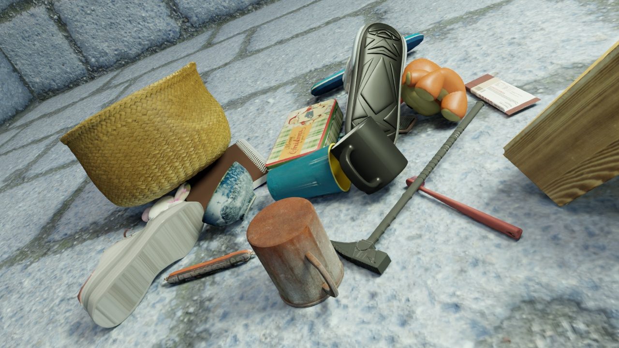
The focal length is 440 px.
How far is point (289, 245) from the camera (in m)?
0.483
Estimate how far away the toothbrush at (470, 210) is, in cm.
56.9
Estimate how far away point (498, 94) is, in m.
0.750
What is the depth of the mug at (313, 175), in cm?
71.6
